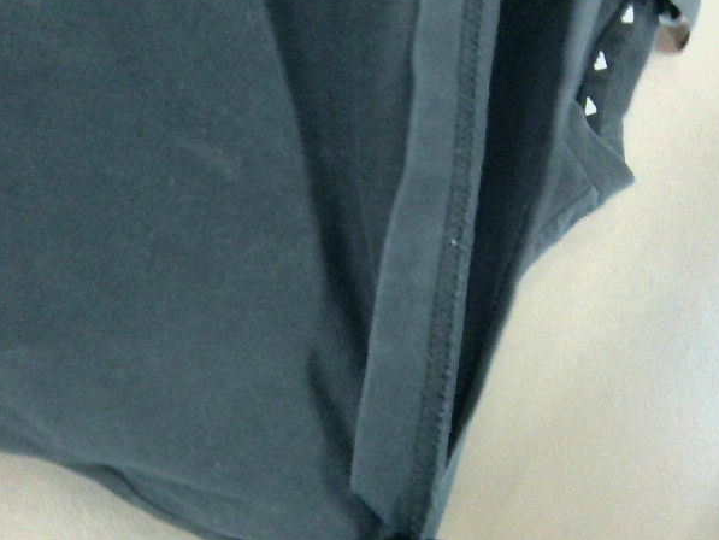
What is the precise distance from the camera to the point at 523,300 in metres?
0.23

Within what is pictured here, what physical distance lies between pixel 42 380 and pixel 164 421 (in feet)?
0.13

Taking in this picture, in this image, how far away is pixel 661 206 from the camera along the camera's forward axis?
0.829 feet

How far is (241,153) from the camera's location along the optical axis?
0.20m

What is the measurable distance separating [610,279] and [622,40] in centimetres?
10.4

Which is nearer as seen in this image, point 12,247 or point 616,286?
point 12,247

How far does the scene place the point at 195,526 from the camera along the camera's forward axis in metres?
0.20

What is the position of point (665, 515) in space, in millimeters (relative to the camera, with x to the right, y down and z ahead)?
(161, 129, 290)

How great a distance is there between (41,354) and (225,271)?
6.4 cm

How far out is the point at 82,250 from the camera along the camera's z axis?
0.616ft

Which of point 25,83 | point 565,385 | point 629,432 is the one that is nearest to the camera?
point 25,83

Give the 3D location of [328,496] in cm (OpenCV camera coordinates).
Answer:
(-1.1, 7.9, 19.4)

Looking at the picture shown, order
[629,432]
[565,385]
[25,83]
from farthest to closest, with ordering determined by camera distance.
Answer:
[629,432]
[565,385]
[25,83]

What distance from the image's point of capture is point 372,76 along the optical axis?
18.4 centimetres

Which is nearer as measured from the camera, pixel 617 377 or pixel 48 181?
pixel 48 181

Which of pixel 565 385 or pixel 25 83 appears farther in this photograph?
pixel 565 385

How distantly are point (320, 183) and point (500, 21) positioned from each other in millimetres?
92

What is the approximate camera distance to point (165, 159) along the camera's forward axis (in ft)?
0.63

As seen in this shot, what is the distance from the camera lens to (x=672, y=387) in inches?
10.85

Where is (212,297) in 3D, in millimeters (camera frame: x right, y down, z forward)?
(-52, 10, 198)

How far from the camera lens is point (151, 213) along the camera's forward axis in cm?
19.3

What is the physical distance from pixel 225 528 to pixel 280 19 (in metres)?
0.18

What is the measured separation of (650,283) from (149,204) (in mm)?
220
